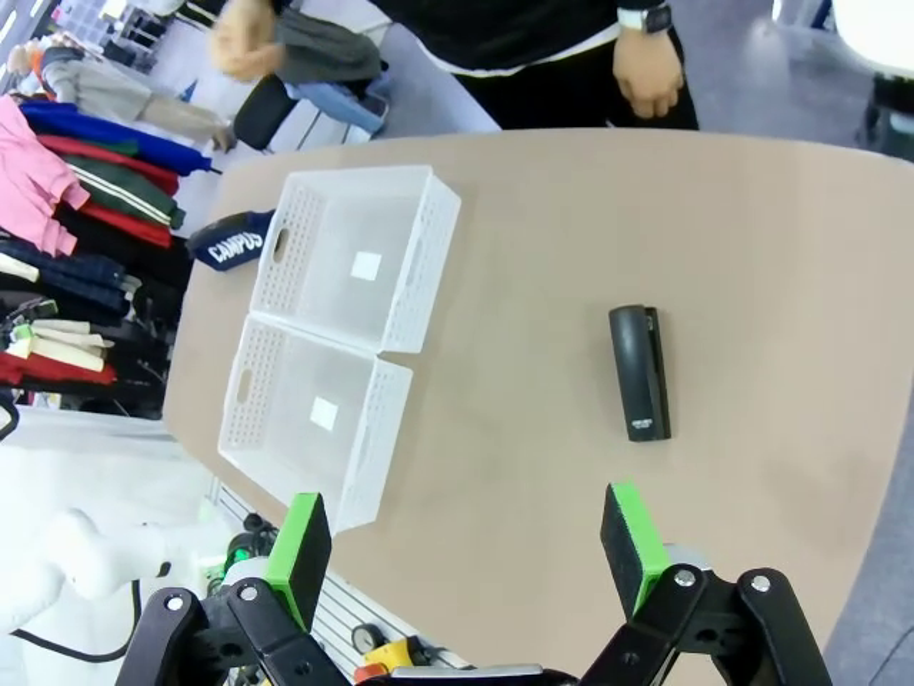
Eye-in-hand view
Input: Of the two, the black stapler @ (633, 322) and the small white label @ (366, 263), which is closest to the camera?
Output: The black stapler
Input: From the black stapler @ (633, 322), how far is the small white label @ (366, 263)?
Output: 39.4 centimeters
